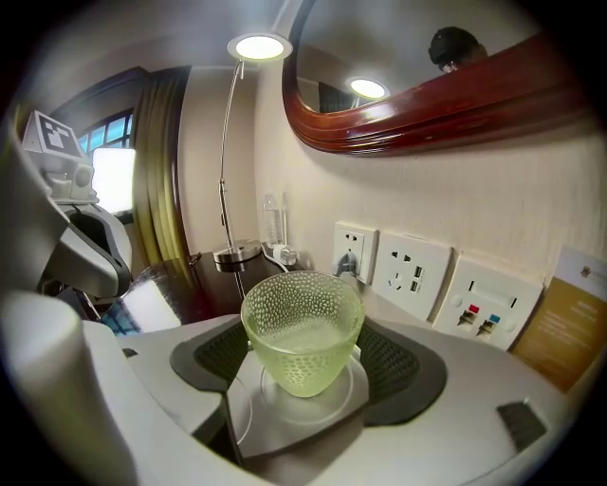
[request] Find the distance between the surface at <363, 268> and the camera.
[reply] about 8.2 inches
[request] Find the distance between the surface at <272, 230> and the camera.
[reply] about 21.1 inches
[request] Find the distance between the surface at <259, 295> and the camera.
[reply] about 3.7 inches
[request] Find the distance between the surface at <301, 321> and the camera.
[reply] about 4.1 inches
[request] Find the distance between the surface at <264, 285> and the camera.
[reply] about 3.8 inches
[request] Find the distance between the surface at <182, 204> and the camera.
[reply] about 32.9 inches
